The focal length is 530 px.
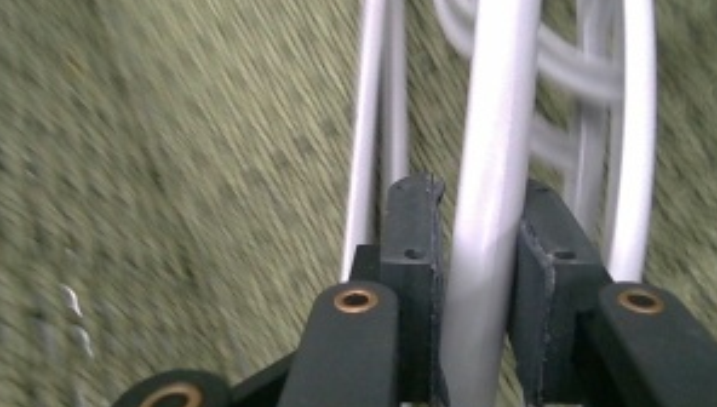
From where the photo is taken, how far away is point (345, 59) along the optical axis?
0.228m

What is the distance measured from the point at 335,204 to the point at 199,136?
2.94 inches

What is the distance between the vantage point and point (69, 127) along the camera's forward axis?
0.203 m

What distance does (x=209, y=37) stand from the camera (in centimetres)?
25.5

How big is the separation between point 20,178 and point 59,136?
0.032 meters

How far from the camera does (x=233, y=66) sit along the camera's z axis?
247 millimetres

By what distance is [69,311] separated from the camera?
15.6 cm

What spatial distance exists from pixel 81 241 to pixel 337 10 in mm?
138

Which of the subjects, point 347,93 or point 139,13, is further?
point 139,13

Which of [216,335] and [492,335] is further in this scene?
[216,335]

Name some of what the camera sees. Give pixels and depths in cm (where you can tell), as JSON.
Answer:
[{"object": "white hanger", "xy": [495, 141]}, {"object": "basket", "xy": [83, 141], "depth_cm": 20.6}]

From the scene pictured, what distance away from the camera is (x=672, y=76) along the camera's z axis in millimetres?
182

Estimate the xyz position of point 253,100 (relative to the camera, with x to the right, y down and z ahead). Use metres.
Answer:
(-0.046, -0.046, 0.239)

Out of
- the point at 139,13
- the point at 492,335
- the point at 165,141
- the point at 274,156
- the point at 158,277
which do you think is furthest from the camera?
the point at 139,13

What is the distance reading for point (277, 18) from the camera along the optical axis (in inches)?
9.65

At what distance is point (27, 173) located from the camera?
0.560 ft

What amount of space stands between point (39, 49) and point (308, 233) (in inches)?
4.92

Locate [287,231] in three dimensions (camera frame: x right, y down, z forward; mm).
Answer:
(-28, 11, 218)
